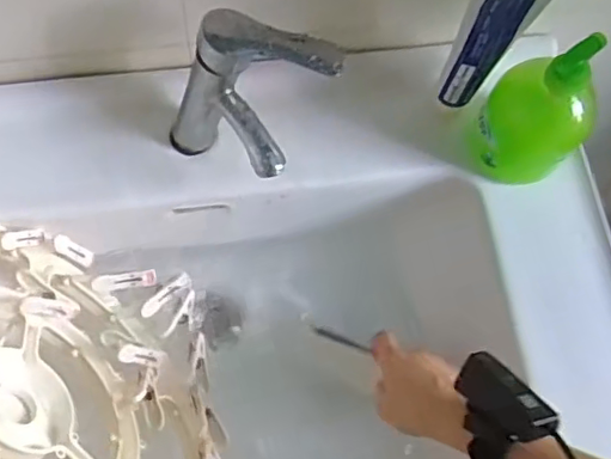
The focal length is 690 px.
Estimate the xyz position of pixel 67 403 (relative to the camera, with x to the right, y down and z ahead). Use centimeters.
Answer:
(-18.2, 13.3, 51.4)

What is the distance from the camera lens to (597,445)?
1.936 feet

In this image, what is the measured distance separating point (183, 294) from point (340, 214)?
17.1 centimetres

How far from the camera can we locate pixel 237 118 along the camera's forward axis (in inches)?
21.29

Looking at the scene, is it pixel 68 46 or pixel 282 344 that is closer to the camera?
pixel 68 46

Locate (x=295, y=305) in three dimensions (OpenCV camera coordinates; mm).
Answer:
(-11, 78, 703)

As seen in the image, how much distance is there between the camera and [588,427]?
596 mm

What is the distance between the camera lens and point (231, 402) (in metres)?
0.68

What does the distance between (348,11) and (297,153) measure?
0.449 ft

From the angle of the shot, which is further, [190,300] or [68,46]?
[190,300]

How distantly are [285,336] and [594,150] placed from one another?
0.64 meters

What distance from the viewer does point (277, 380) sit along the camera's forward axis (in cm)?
67.3

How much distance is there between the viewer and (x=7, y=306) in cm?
53.3

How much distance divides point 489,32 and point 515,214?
184mm

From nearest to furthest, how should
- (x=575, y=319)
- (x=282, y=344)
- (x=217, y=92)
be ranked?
1. (x=217, y=92)
2. (x=575, y=319)
3. (x=282, y=344)

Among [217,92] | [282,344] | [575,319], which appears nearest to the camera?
[217,92]

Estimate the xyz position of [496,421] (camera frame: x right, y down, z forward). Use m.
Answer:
(0.130, 0.132, 0.480)

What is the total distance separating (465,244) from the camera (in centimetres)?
62.2

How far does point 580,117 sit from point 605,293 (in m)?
0.15

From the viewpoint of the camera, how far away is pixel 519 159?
0.59m

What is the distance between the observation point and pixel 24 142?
0.65m

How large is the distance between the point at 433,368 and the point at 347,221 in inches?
6.44
